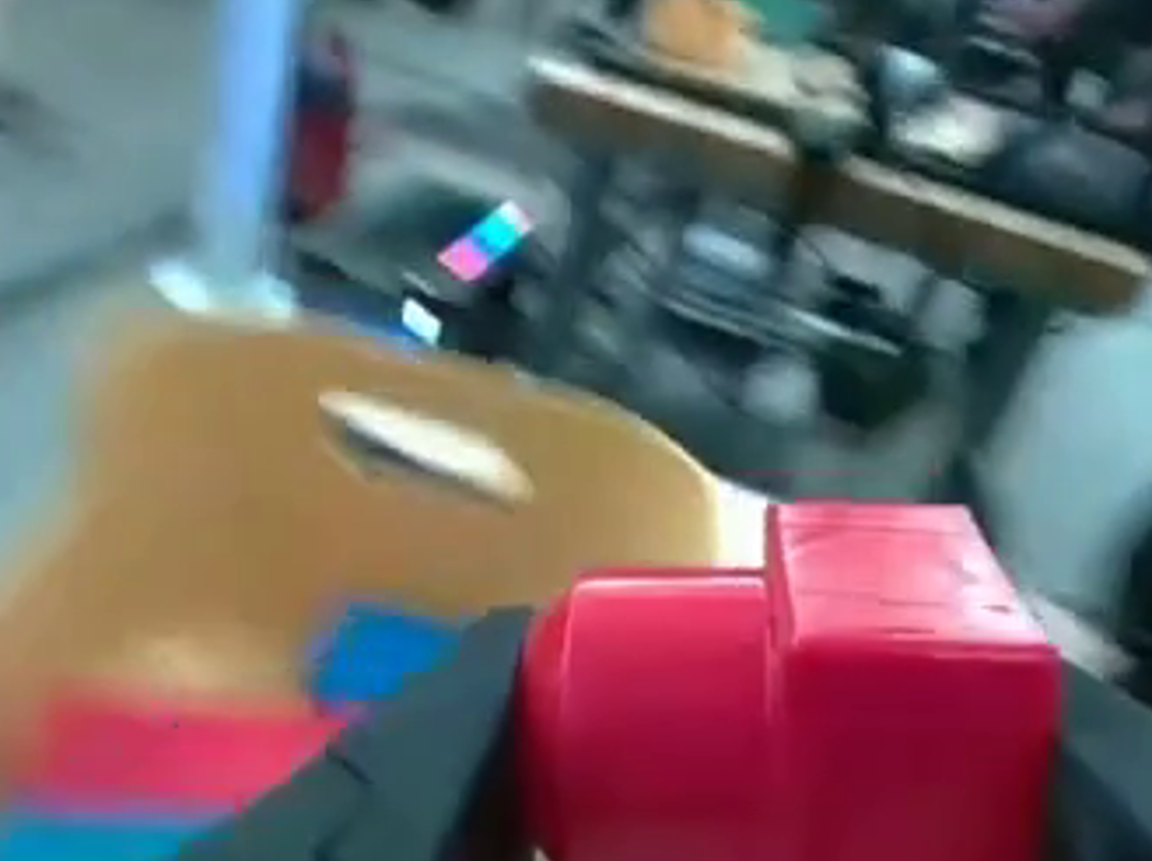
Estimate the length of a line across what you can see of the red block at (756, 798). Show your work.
Physical size ≈ 3.8 cm
Edge pixels: (531, 795), (1042, 804)
Size in pixels = √((1042 − 531)² + (804 − 795)²) = 511 px
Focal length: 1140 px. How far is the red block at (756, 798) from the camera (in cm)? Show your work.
Distance from the camera = focal length × physical size / size in pixels = 1140 × 3.8 / 511 = 8.5 cm
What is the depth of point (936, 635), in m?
0.078
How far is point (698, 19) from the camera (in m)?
1.748
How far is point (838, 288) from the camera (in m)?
2.958
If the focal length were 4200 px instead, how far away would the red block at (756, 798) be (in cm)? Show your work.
Distance from the camera = focal length × physical size / size in pixels = 4200 × 3.8 / 511 = 31.2 cm
